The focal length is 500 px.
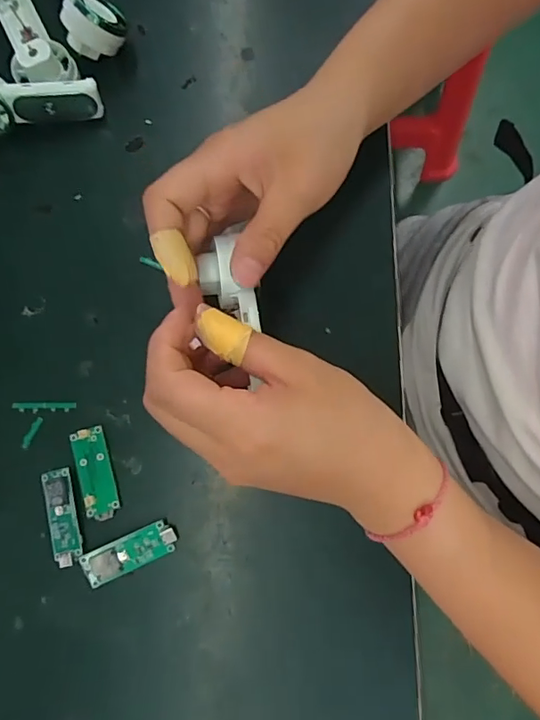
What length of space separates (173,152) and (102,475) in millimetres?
210

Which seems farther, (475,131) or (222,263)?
(475,131)

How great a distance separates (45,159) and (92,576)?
0.26m

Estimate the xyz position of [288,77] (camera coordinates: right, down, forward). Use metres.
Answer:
(0.012, -0.191, 0.340)

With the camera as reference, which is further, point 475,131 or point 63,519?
point 475,131

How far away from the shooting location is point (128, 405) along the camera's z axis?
0.29 m

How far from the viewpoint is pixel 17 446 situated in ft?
0.95

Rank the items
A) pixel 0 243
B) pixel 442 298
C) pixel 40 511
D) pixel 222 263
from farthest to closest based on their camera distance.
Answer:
pixel 442 298 > pixel 0 243 > pixel 40 511 > pixel 222 263

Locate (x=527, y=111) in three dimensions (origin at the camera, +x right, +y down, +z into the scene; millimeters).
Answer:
(568, -548, 1111)

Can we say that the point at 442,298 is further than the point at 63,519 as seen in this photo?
Yes

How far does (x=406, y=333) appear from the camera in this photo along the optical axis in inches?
16.14

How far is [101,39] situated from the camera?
1.045 feet

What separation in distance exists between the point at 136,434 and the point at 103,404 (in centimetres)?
2.6

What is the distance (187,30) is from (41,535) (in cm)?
33.3

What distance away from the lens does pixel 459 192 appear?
112.7 cm

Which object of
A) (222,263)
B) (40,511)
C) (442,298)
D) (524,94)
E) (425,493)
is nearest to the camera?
(425,493)

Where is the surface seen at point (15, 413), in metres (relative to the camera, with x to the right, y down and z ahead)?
(-0.149, 0.032, 0.294)

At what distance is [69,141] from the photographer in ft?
1.07

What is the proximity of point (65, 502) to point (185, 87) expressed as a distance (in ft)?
0.89

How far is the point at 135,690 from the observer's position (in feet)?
0.86

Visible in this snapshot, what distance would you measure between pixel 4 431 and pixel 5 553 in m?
0.07

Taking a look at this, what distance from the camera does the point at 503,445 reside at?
1.029 ft

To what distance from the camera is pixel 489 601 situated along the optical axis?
0.23m
